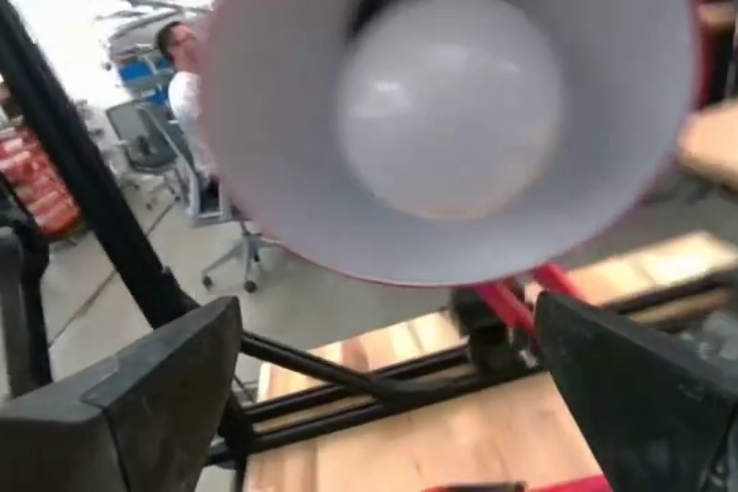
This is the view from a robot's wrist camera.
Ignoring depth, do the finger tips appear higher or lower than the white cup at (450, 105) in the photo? In the photo, the finger tips appear lower than the white cup at (450, 105).
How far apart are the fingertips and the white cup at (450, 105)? 2.9 inches away.
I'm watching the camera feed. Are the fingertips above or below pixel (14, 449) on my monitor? The fingertips appear above pixel (14, 449) in the photo.
